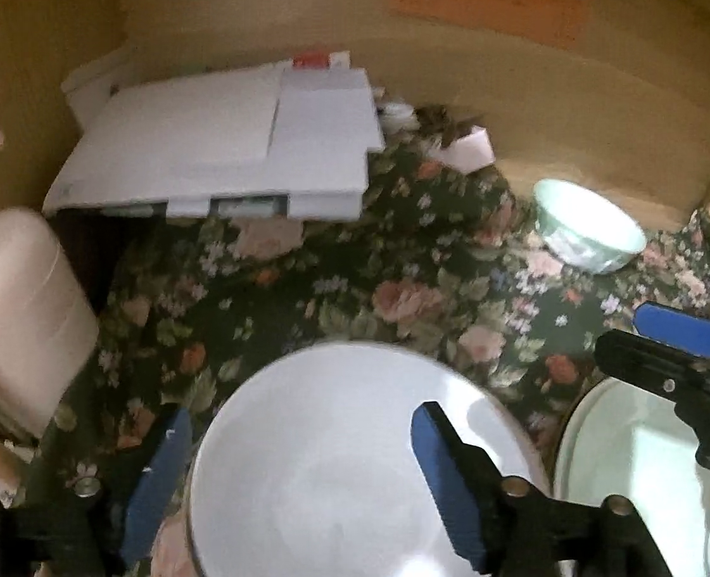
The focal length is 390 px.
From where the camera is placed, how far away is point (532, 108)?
0.360 metres

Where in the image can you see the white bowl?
(341, 508)

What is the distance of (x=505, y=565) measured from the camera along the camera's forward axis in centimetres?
4.9

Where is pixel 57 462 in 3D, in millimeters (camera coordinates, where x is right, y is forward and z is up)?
(-142, 133, -85)

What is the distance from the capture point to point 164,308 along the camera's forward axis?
0.267 m

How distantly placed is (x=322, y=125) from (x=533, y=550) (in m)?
0.229

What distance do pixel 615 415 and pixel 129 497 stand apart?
0.903 ft

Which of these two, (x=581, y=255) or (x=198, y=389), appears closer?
(x=198, y=389)

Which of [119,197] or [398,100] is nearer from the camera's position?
[119,197]

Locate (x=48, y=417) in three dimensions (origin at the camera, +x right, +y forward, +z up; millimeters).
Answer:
(-159, 147, -67)

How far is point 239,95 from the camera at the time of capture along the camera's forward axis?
0.778 ft

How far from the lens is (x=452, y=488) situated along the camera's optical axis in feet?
0.264

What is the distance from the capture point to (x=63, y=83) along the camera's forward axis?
20.0cm

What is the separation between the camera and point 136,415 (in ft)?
0.666

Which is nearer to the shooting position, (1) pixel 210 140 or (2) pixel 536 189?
(1) pixel 210 140

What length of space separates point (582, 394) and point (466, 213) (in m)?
0.178

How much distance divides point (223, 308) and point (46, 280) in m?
0.149

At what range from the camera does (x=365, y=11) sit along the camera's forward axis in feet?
0.967

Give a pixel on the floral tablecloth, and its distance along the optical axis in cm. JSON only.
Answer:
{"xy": [366, 293], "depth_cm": 29.9}
